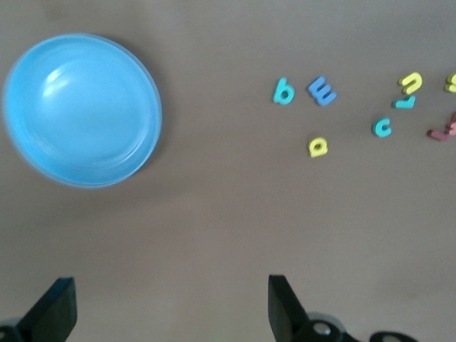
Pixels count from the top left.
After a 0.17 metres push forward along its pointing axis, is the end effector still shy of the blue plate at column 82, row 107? yes
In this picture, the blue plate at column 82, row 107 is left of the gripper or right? left
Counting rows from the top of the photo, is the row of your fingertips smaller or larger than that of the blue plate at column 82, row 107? larger
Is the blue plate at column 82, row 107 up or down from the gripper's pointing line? up
